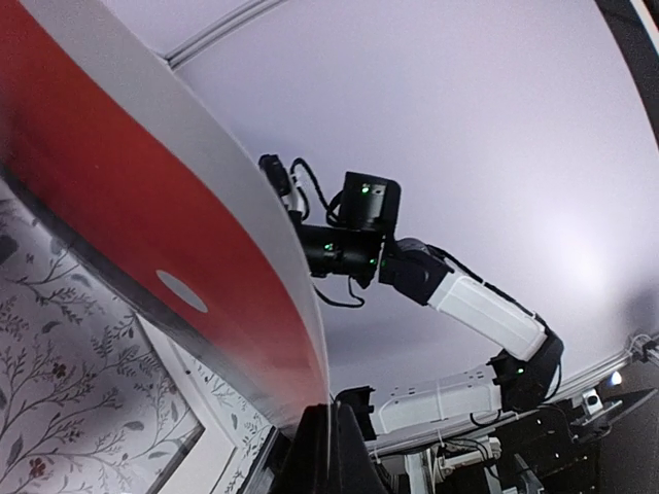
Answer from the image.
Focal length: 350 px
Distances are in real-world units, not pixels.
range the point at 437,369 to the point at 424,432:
6.8 inches.
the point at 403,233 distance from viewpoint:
25.7 inches.
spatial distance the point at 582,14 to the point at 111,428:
41.3 inches.
